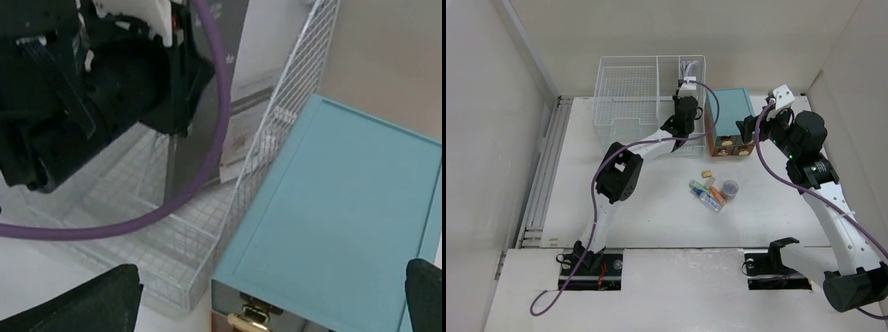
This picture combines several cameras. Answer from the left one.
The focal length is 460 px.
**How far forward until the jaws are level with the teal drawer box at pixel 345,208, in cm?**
18.0 cm forward.

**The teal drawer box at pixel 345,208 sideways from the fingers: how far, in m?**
About 0.055 m right, I think.

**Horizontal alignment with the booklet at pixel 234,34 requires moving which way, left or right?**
I'd say left.

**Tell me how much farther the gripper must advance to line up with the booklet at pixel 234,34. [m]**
Around 0.285 m forward.

